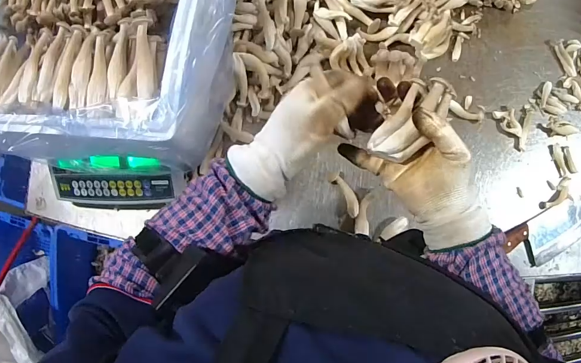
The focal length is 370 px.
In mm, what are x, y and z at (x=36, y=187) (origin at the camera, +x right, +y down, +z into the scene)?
(-522, 27, 620)

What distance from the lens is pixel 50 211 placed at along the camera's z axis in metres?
0.605

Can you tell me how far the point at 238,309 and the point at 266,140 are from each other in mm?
174

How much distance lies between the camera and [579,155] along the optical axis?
0.616m

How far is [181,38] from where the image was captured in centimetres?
37.1

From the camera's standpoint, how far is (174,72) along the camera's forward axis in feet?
1.213

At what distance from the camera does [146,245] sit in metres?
0.329

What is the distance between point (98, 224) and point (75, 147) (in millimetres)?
151

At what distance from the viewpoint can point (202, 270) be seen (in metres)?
0.301

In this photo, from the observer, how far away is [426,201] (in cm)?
34.5

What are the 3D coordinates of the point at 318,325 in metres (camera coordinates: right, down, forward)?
(0.014, 0.085, 0.207)

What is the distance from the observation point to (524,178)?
0.607 m

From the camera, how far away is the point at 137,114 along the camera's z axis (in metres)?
0.353

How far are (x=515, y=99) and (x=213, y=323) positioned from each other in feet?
2.242

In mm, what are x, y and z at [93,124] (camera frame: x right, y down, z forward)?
(-217, -55, 357)
